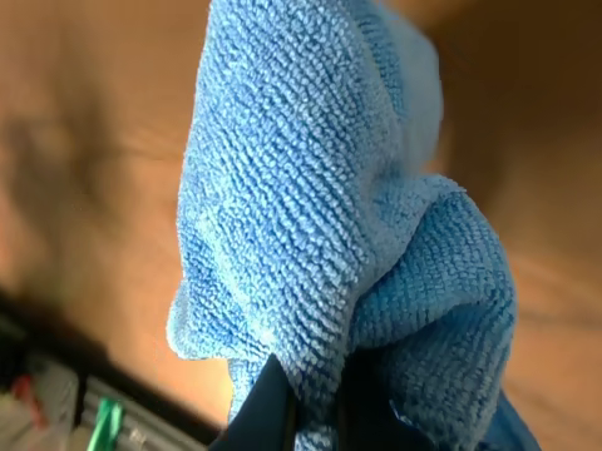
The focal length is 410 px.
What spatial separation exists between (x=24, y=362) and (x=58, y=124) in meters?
0.222

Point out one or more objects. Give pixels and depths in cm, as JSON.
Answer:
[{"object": "cloth", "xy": [295, 188], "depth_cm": 8.0}]

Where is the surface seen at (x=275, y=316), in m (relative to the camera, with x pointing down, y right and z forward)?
(0.017, -0.005, 0.077)

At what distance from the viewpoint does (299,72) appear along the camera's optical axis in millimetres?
85

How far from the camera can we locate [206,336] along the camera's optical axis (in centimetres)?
9.4

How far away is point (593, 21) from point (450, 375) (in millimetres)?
218

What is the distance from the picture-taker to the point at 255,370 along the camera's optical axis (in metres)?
0.091

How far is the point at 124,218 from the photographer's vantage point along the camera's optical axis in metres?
0.343

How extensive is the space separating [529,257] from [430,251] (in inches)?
6.91

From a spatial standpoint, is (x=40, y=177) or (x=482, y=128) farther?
(x=40, y=177)

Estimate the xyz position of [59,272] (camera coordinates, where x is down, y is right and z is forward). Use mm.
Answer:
(44, -224, 383)

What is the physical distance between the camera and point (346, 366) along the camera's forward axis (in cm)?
8.3

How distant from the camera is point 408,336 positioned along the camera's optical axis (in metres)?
0.084

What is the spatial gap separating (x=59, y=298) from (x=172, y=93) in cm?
22.8

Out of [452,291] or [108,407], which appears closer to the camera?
[452,291]

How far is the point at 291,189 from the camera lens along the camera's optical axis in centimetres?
8.0

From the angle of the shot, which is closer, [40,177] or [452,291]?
[452,291]

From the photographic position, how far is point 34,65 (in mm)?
358
